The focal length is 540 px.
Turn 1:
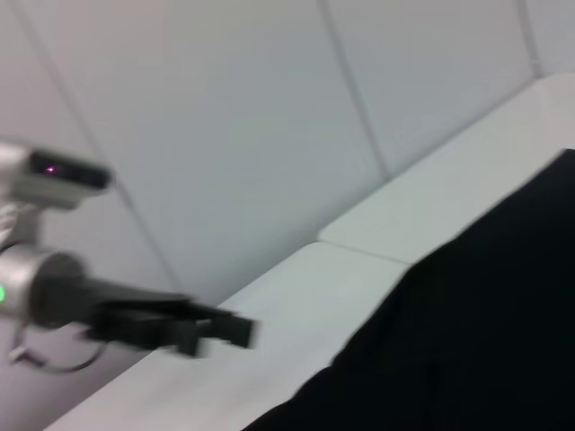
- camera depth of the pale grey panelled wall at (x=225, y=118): 77.7 centimeters.
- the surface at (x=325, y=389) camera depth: 51.1 centimeters.
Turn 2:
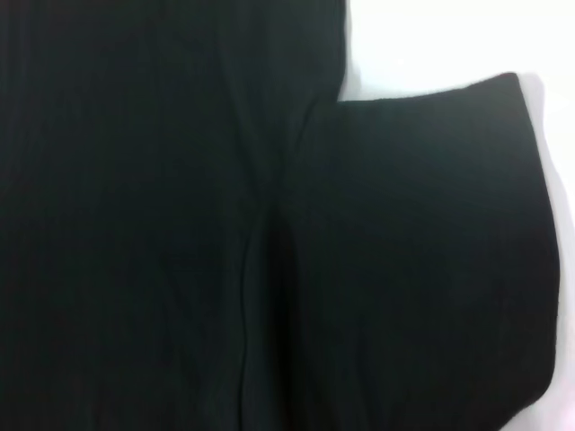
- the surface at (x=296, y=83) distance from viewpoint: 26.5 centimeters.
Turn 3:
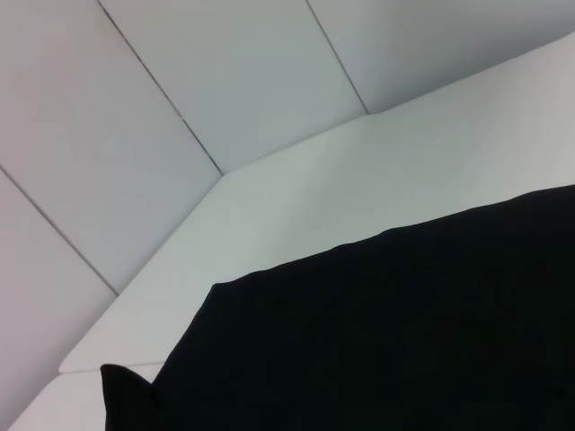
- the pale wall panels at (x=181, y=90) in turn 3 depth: 109.2 centimeters.
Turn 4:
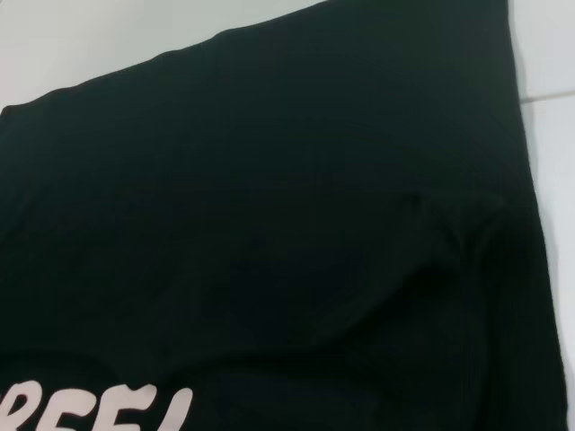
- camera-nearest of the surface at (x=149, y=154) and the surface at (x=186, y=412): The surface at (x=186, y=412).
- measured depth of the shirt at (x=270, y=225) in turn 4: 32.5 centimeters.
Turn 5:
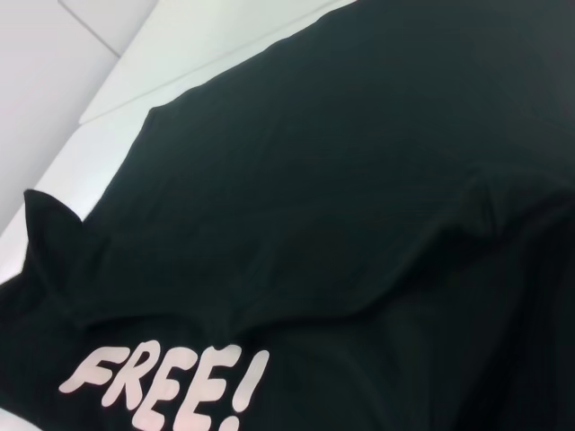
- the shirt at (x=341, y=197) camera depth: 34.4 centimeters.
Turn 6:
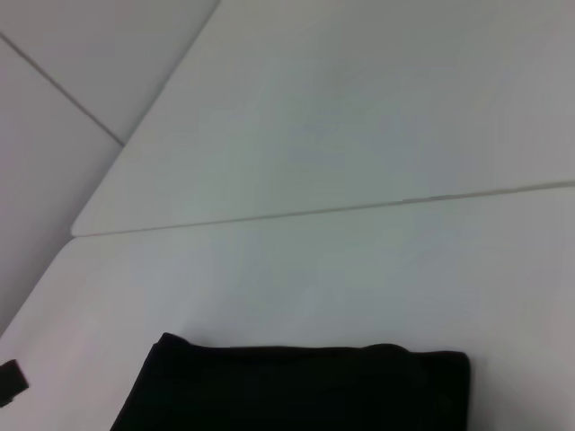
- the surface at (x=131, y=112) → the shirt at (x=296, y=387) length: 64.4 centimeters.
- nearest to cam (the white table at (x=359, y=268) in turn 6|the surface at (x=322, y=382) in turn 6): The surface at (x=322, y=382) in turn 6.
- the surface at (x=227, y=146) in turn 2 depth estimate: 27.2 centimeters.
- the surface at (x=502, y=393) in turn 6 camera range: 27.8 centimeters.
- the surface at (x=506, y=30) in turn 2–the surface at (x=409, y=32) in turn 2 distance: 4.0 centimeters.
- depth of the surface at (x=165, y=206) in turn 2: 28.4 centimeters.
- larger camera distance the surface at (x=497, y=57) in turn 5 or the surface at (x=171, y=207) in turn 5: The surface at (x=171, y=207) in turn 5.
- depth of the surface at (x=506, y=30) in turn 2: 21.8 centimeters.
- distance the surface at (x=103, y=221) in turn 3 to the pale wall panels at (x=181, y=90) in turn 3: 30.7 centimeters.
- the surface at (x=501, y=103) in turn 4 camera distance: 31.6 centimeters.
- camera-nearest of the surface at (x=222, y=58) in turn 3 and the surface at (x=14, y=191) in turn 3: The surface at (x=14, y=191) in turn 3.
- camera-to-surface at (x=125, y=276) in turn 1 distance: 76.8 centimeters.
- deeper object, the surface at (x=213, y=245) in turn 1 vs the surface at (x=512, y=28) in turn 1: The surface at (x=512, y=28) in turn 1.
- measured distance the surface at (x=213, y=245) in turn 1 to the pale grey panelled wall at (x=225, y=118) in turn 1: 18.9 centimeters.
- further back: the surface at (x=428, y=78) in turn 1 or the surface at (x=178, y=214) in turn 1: The surface at (x=428, y=78) in turn 1.
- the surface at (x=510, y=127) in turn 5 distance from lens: 28.6 centimeters.
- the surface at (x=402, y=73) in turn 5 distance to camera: 38.2 centimeters.
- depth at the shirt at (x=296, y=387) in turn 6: 34.9 centimeters.
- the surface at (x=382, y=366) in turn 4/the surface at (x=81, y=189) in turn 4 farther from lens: The surface at (x=81, y=189) in turn 4.
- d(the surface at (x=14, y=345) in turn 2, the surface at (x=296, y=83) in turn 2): 21.6 centimeters.
